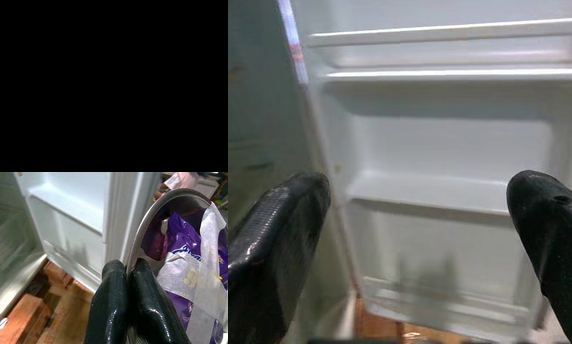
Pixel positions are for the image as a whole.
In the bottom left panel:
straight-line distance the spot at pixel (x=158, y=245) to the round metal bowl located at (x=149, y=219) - 4 centimeters
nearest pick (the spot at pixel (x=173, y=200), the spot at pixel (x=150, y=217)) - the spot at pixel (x=150, y=217)
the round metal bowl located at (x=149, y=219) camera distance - 9 centimeters
